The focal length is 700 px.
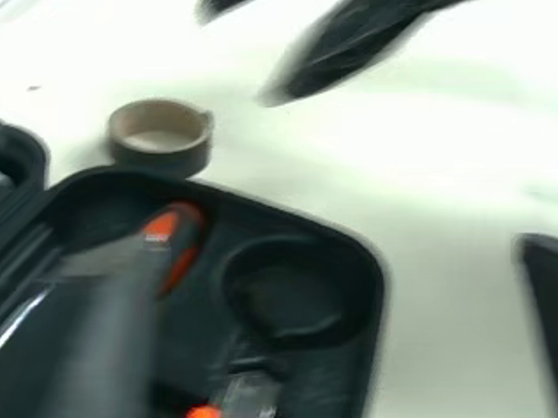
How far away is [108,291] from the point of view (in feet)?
0.274

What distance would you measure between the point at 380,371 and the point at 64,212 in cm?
13.3

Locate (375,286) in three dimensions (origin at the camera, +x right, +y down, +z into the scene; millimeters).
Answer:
(34, 28, 247)

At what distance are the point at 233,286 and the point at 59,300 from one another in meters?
0.172

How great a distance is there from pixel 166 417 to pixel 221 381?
0.020 m

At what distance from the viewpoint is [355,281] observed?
0.832 ft

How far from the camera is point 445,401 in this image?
0.245m

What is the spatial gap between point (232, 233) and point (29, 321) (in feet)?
0.637

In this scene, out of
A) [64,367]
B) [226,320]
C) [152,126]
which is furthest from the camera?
[152,126]

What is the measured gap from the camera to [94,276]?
0.087m

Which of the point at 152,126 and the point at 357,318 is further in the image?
the point at 152,126

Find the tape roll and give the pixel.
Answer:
(158,138)

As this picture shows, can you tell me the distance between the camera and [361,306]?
0.247 meters

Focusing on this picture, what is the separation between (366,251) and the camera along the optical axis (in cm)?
25.6

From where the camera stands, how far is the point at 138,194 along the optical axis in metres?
0.282

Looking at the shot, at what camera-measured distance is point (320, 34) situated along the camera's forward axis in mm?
280

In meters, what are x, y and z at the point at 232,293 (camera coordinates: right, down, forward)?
(-0.017, 0.030, 0.249)
